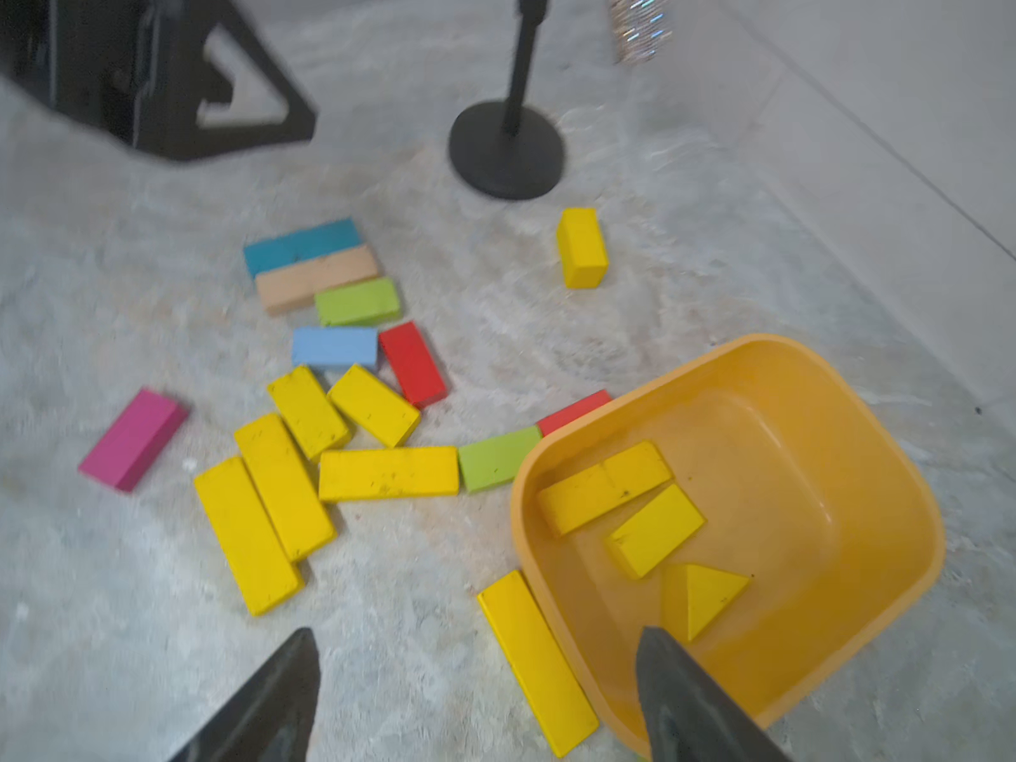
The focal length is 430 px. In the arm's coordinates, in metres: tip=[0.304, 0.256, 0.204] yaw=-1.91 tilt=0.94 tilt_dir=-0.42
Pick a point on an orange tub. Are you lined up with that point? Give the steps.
Orange tub: pixel (809, 493)
Going straight down, the gripper lands at: (443, 638)
Error right in the picture ≈ 0.264 m
Error up in the picture ≈ 0.090 m
Picture right, in the arm's axes = (cos(yaw), sin(yaw)) = (cos(-1.91), sin(-1.91)) = (-0.333, -0.943)
Picture up, in the arm's axes = (-sin(yaw), cos(yaw)) = (0.943, -0.333)
Move = error right * picture right + error up * picture up = 0.264 * (-0.333, -0.943) + 0.090 * (0.943, -0.333) = (-0.003, -0.279) m
New position = tip + move = (0.304, 0.256) + (-0.003, -0.279) = (0.301, -0.023) m
Length of the move = sqrt((-0.003)^2 + (-0.279)^2) = 0.279 m
Lined up (within 0.02 m)? 0.279 >= 0.02, so no
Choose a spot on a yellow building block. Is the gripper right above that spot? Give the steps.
Yellow building block: pixel (268, 575)
Going straight down, the gripper lands at: (443, 638)
Error right in the picture ≈ -0.106 m
Error up in the picture ≈ 0.030 m
Picture right, in the arm's axes = (cos(yaw), sin(yaw)) = (cos(-1.91), sin(-1.91)) = (-0.333, -0.943)
Picture up, in the arm's axes = (-sin(yaw), cos(yaw)) = (0.943, -0.333)
Move = error right * picture right + error up * picture up = -0.106 * (-0.333, -0.943) + 0.030 * (0.943, -0.333) = (0.064, 0.090) m
New position = tip + move = (0.304, 0.256) + (0.064, 0.090) = (0.368, 0.346) m
Length of the move = sqrt(0.064^2 + 0.090^2) = 0.110 m
Lined up (within 0.02 m)? 0.110 >= 0.02, so no
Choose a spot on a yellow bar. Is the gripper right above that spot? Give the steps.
Yellow bar: pixel (301, 522)
Going straight down, the gripper lands at: (443, 638)
Error right in the picture ≈ -0.092 m
Error up in the picture ≈ 0.060 m
Picture right, in the arm's axes = (cos(yaw), sin(yaw)) = (cos(-1.91), sin(-1.91)) = (-0.333, -0.943)
Picture up, in the arm's axes = (-sin(yaw), cos(yaw)) = (0.943, -0.333)
Move = error right * picture right + error up * picture up = -0.092 * (-0.333, -0.943) + 0.060 * (0.943, -0.333) = (0.087, 0.067) m
New position = tip + move = (0.304, 0.256) + (0.087, 0.067) = (0.391, 0.323) m
Length of the move = sqrt(0.087^2 + 0.067^2) = 0.110 m
Lined up (within 0.02 m)? 0.110 >= 0.02, so no
